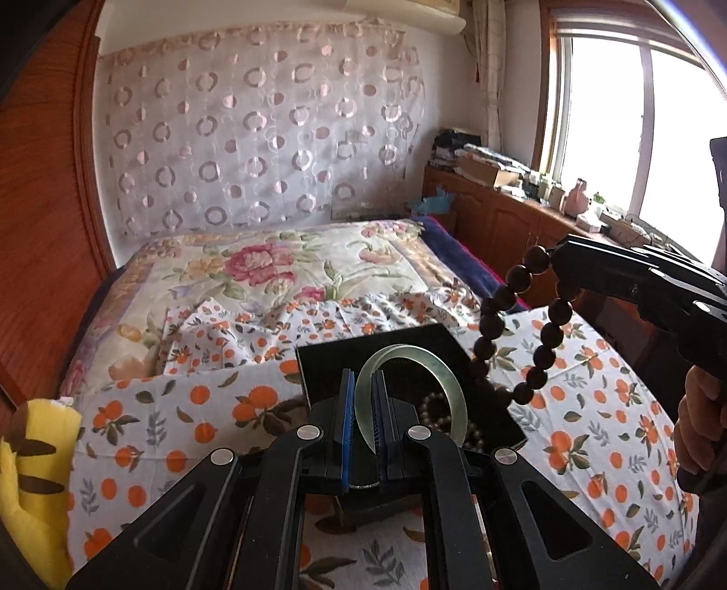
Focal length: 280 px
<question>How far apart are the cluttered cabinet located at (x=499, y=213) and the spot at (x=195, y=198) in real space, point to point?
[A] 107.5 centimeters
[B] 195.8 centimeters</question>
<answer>B</answer>
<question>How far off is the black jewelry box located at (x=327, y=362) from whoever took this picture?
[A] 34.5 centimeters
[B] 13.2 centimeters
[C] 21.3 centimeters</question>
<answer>C</answer>
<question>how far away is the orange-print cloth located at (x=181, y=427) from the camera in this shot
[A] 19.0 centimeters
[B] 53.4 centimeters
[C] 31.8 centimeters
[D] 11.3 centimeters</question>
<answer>A</answer>
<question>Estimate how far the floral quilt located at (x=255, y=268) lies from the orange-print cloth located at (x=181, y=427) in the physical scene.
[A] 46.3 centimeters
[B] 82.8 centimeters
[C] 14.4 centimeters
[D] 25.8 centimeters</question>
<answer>B</answer>
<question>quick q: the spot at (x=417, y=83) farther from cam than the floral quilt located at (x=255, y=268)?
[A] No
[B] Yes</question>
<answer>B</answer>
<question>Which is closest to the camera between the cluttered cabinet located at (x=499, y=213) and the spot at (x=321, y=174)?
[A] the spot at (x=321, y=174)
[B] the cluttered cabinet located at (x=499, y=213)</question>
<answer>B</answer>
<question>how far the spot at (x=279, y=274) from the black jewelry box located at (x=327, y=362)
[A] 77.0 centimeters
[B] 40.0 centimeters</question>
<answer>A</answer>
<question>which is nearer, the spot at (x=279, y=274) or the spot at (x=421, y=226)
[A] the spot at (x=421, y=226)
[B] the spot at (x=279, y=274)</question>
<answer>B</answer>
